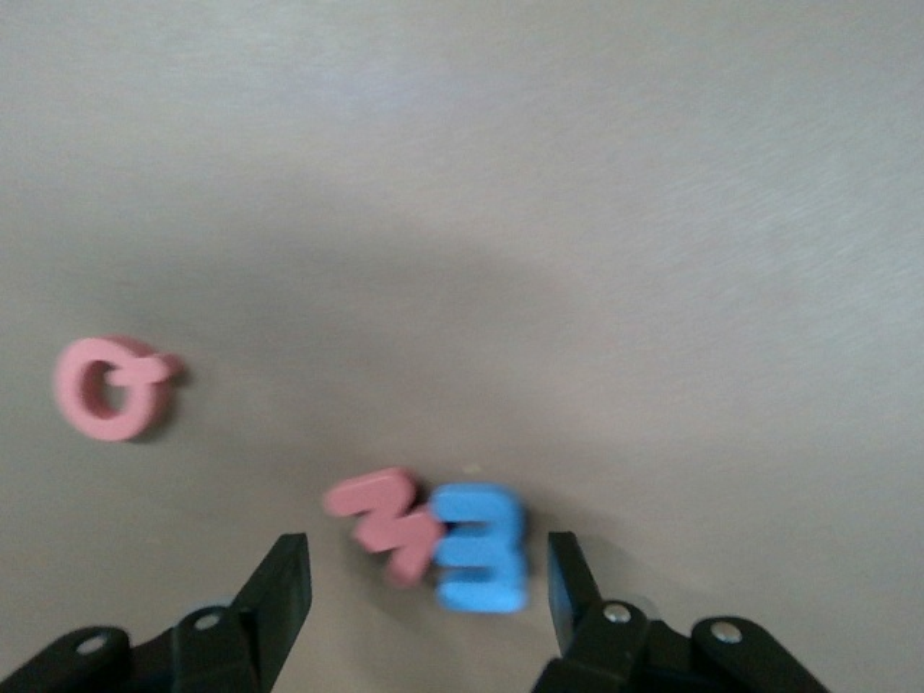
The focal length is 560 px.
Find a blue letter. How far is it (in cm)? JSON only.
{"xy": [478, 549], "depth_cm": 15.7}
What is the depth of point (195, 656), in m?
0.099
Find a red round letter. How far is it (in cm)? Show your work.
Position in the image: (109, 389)
Opposite edges: (56, 366), (165, 409)
Span in the image = sqrt((165 - 56)**2 + (409 - 366)**2) = 117 px
Actual span ~ 3.5 cm
Distance from the camera = focal length * actual span / span in the image = 560 * 3.5 / 117 = 16.8 cm
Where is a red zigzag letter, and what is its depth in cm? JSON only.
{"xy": [389, 523], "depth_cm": 16.1}
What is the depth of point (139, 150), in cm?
16.5
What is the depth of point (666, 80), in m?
0.140
